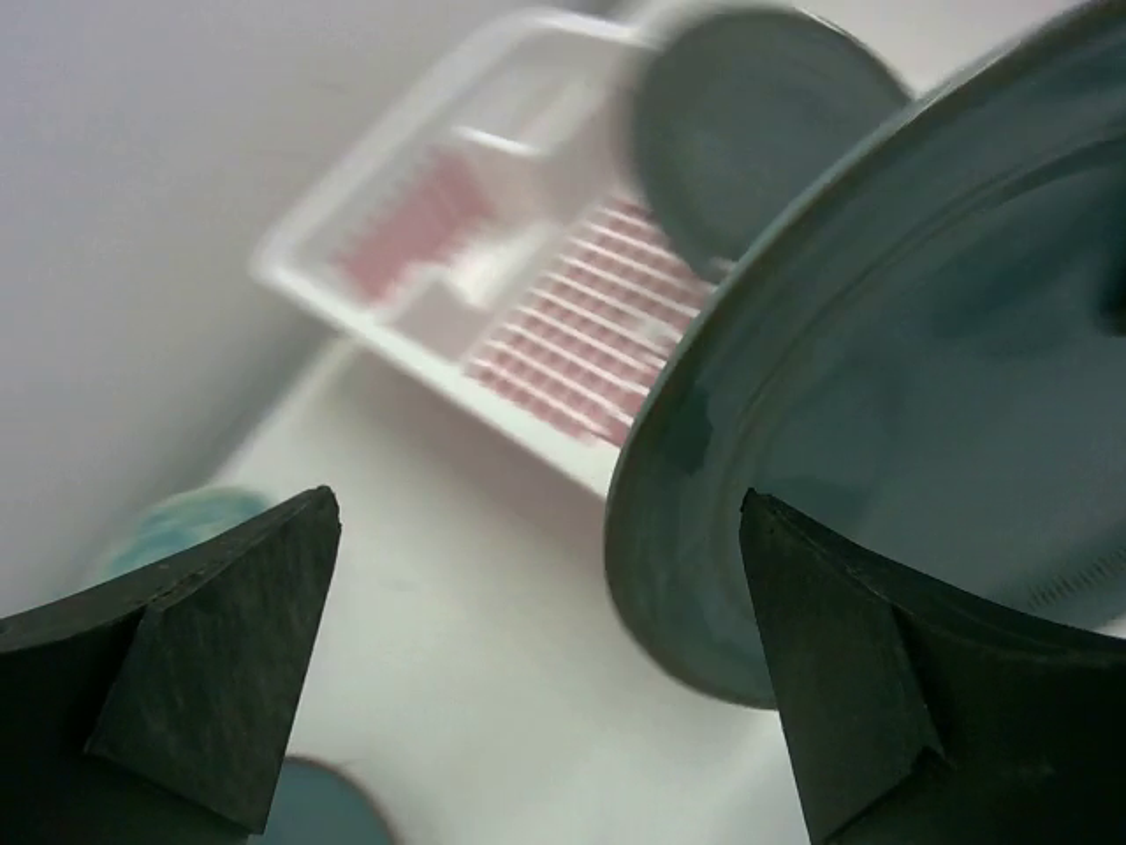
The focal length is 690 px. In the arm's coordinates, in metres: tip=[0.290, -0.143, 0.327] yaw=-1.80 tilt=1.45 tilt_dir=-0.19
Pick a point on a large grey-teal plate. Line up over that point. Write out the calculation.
Large grey-teal plate: pixel (905, 365)
Spot straight below the gripper: (730, 733)
Offset right in the picture ≈ 0.084 m
Offset up in the picture ≈ 0.032 m
Picture right, in the arm's axes = (cos(yaw), sin(yaw)) = (cos(-1.80), sin(-1.80)) = (-0.227, -0.974)
Picture up, in the arm's axes = (-sin(yaw), cos(yaw)) = (0.974, -0.227)
Move = offset right * picture right + offset up * picture up = 0.084 * (-0.227, -0.974) + 0.032 * (0.974, -0.227) = (0.012, -0.089) m
New position = tip + move = (0.290, -0.143) + (0.012, -0.089) = (0.302, -0.232) m
Length of the move = sqrt(0.012^2 + (-0.089)^2) = 0.090 m
Lined up before moving (within 0.02 m)? 0.090 >= 0.02, so no
